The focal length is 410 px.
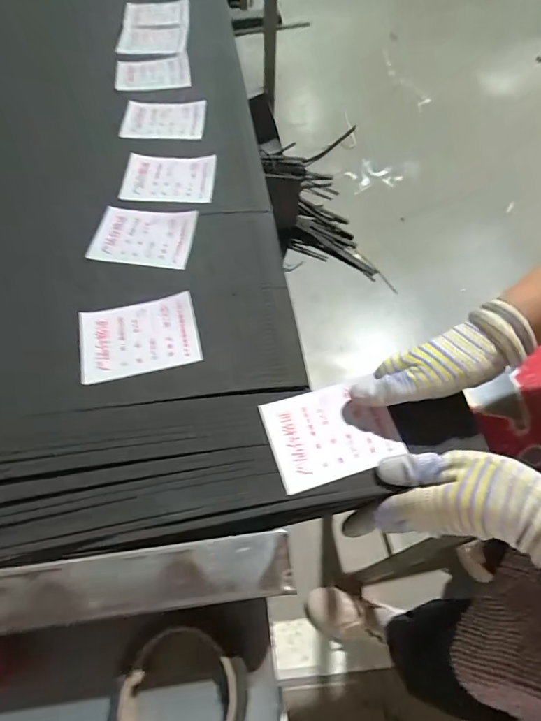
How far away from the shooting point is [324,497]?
0.315 m

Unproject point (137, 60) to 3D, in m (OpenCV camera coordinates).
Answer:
(-0.204, -0.459, 0.625)

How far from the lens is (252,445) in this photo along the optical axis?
33.4 centimetres

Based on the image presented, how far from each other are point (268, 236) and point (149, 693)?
0.416m

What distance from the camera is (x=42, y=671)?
29.8 centimetres

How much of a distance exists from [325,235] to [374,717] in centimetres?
162.1

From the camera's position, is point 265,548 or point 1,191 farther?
point 1,191

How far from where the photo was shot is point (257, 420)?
343 millimetres

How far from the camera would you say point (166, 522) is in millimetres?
300

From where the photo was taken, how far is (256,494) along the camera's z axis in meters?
0.315

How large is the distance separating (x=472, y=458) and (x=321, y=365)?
1.197 meters

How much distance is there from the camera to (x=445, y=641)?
78.3cm

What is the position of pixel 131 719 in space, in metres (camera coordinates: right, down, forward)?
(-0.099, 0.256, 0.291)

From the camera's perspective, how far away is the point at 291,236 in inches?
68.12

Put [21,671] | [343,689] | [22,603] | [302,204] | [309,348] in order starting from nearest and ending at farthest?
[22,603], [21,671], [343,689], [309,348], [302,204]

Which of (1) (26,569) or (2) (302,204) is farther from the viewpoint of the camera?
(2) (302,204)

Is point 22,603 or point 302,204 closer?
point 22,603

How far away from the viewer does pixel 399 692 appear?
1017 millimetres

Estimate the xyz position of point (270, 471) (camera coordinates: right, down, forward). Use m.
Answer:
(0.000, 0.089, 0.325)

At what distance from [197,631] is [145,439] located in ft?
0.485

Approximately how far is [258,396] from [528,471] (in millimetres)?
206

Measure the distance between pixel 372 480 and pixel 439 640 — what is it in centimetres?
69.1

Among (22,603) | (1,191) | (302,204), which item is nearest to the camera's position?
(22,603)
